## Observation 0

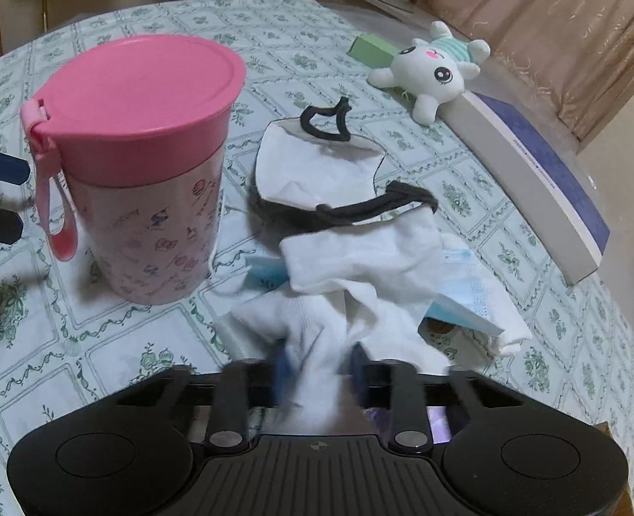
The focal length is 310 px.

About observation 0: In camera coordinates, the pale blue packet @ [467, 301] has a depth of 183 millimetres.
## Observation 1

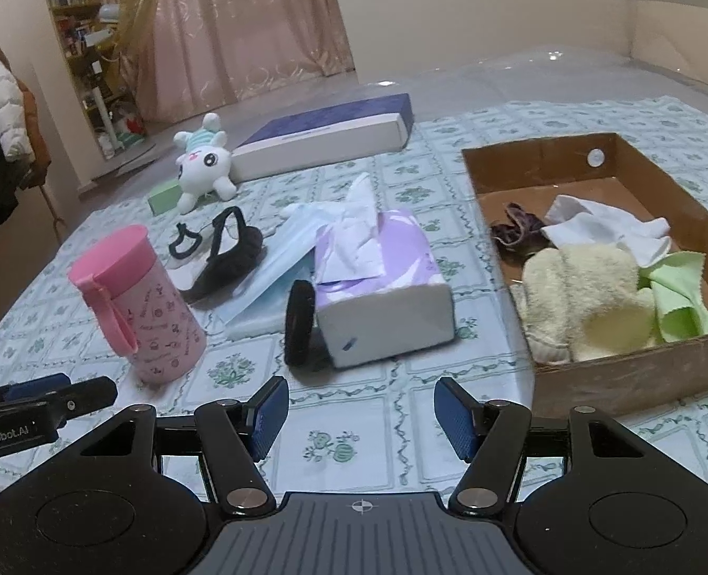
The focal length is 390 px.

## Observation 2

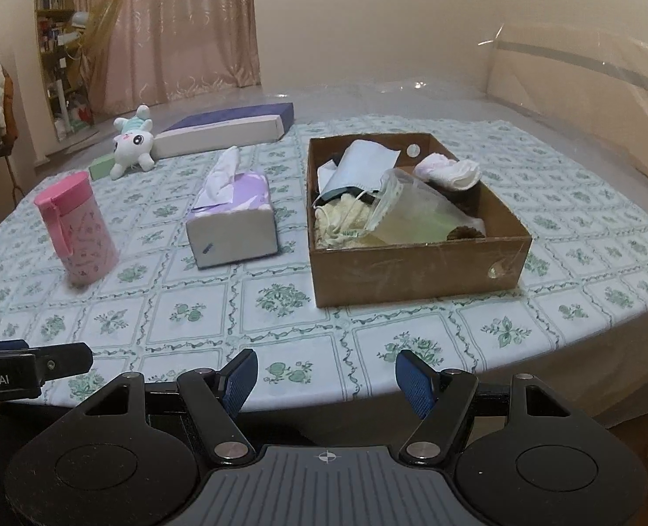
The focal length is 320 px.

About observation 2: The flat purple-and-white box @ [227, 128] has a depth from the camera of 715 millimetres.
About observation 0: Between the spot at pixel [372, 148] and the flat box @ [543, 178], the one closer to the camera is the spot at pixel [372, 148].
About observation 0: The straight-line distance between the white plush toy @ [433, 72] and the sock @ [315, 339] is 423 millimetres.
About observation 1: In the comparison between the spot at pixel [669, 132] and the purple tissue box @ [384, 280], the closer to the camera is the purple tissue box @ [384, 280].
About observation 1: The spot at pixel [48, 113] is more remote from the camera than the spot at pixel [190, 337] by 981 millimetres.
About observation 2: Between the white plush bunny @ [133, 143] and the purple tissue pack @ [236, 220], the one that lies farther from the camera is the white plush bunny.
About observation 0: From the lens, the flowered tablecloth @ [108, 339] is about 156 millimetres away.
